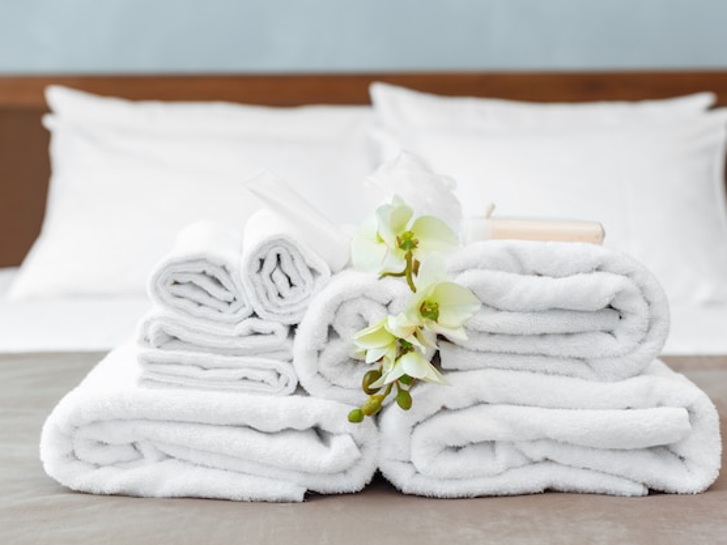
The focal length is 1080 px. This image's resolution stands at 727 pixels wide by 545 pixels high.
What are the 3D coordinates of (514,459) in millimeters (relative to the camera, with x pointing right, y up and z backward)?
(147, -182, -1052)

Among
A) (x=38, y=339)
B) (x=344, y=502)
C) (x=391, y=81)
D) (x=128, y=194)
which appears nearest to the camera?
(x=344, y=502)

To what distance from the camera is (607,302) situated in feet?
3.39

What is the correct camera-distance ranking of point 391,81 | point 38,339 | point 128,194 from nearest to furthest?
point 38,339 < point 128,194 < point 391,81

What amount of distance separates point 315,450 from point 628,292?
0.33m

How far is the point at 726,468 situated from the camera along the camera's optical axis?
1.13 m

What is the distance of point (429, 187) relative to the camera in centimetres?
121

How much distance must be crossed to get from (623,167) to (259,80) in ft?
3.25

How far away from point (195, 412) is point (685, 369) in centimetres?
85

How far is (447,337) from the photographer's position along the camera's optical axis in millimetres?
1029

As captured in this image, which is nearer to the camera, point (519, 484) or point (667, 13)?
point (519, 484)

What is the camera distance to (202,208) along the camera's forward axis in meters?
2.27

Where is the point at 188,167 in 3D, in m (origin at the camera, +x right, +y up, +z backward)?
(-0.38, 0.23, -2.35)

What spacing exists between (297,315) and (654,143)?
1483 mm

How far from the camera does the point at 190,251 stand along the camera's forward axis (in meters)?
1.08

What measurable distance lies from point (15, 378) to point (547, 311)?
2.67ft

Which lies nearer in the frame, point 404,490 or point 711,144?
point 404,490

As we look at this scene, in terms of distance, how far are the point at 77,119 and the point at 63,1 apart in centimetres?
49

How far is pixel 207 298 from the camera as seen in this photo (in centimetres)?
108

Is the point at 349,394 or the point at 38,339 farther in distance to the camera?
the point at 38,339

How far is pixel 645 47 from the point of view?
2.83 m

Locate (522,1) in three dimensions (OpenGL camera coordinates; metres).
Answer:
(0.41, 0.71, -2.81)

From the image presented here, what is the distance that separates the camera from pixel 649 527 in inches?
37.8
